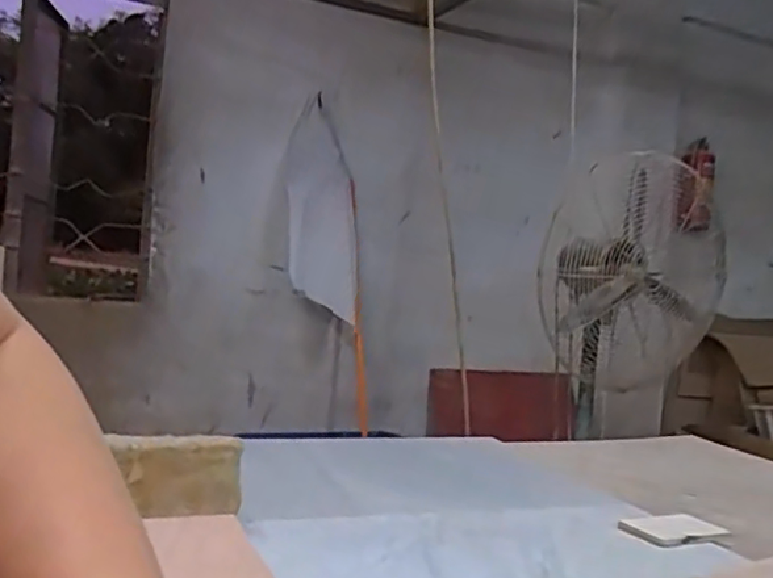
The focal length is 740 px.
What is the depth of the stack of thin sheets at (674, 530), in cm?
94.9
